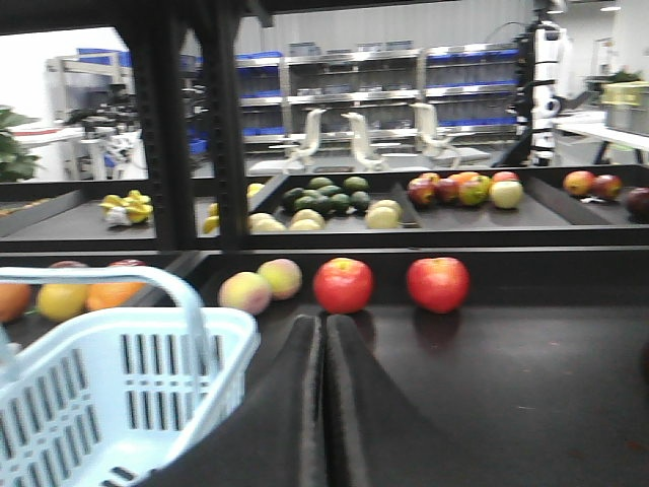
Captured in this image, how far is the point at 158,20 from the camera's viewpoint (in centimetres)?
92.2

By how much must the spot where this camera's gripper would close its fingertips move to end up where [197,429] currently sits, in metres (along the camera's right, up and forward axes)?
(-0.083, -0.106, 0.220)

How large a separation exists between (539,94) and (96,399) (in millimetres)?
2240

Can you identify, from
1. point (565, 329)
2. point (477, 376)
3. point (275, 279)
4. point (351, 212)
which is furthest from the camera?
point (351, 212)

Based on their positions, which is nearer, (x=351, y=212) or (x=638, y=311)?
(x=638, y=311)

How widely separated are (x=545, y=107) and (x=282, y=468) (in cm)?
246.5

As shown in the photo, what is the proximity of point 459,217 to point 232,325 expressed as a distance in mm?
986

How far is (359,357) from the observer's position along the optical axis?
0.095 m

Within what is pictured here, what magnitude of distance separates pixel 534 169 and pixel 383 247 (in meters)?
0.850

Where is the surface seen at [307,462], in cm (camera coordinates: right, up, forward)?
(-0.2, -3.0, 6.4)

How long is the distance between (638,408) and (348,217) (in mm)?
933

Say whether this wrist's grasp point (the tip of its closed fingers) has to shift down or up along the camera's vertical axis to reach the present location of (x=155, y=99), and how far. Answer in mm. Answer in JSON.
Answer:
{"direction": "up", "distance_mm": 269}

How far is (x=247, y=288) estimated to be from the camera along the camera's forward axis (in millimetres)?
813

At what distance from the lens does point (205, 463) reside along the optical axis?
0.062 metres

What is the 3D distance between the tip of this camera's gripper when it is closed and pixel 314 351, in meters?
0.024

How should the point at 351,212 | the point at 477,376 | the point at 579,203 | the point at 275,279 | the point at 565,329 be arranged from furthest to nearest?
the point at 351,212
the point at 579,203
the point at 275,279
the point at 565,329
the point at 477,376

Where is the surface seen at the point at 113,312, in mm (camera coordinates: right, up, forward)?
(-215, -88, 523)

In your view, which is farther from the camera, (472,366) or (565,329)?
(565,329)

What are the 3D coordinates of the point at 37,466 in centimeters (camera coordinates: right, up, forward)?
(-25.0, -21.0, 44.7)

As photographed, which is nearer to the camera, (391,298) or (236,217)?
(391,298)

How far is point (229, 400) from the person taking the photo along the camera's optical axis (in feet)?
1.430

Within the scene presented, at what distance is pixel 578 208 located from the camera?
48.96 inches

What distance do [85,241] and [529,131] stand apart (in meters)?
2.003

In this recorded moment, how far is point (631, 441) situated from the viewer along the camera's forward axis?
20.19 inches

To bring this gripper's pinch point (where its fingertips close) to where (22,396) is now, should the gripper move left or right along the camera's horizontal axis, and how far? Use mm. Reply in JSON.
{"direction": "left", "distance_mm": 255}

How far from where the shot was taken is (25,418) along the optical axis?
1.434ft

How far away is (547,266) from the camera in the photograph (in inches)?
35.13
